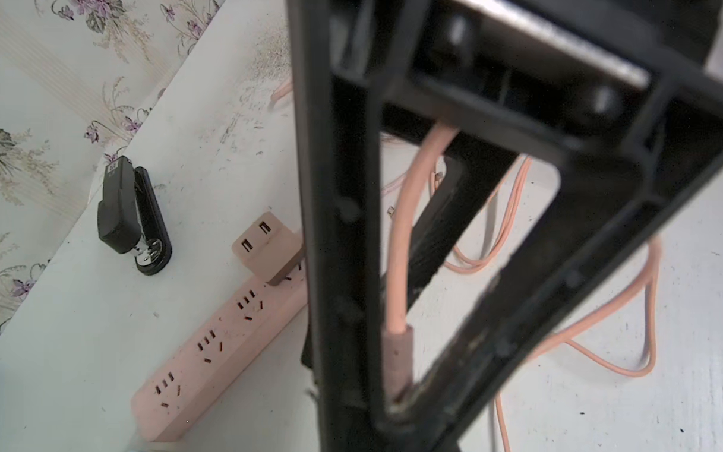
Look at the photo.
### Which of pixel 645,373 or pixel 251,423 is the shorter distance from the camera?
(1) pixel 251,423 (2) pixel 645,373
(2) pixel 645,373

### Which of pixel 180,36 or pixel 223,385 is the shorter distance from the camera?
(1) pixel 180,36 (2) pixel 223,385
(2) pixel 223,385

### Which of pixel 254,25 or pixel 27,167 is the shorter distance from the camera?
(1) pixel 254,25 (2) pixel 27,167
(2) pixel 27,167

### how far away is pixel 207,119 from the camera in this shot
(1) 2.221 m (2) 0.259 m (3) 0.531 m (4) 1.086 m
(3) 0.531 m

